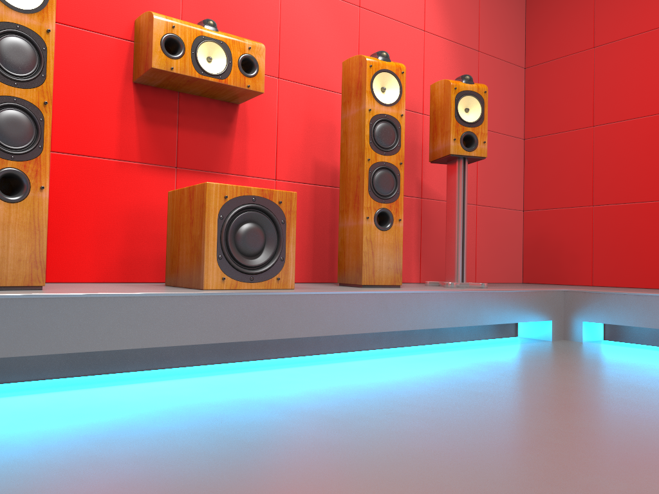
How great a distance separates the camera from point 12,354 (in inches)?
54.9

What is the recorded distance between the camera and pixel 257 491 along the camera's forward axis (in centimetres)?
85

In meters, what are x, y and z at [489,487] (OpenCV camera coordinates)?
(0.25, 0.37, 0.89)

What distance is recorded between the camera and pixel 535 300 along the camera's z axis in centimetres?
268

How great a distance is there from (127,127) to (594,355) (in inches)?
83.8

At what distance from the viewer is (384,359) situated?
2108 millimetres

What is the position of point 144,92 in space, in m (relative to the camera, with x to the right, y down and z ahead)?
(-0.78, -0.65, 2.39)

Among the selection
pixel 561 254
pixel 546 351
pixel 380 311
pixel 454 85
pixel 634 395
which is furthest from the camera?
pixel 561 254

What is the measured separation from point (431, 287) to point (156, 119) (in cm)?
142

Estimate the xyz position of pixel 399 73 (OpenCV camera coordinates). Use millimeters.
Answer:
(312, -771, 2529)

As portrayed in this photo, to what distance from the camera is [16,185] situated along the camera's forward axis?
1665 mm

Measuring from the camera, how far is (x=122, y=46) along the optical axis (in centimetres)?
234

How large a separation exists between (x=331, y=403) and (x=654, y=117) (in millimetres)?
2875

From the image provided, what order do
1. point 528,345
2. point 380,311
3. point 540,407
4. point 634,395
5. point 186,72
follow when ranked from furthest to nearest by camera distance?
point 528,345 → point 186,72 → point 380,311 → point 634,395 → point 540,407

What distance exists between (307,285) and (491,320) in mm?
826

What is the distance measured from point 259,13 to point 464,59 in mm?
1484

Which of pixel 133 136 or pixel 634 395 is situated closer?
pixel 634 395

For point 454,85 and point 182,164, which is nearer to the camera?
point 182,164

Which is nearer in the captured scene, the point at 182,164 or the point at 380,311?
the point at 380,311

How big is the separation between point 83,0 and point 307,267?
1.51 m

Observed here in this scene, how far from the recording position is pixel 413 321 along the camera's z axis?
2.21 m

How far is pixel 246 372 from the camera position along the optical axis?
1795 millimetres

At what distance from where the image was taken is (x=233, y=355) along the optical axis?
1.97 meters
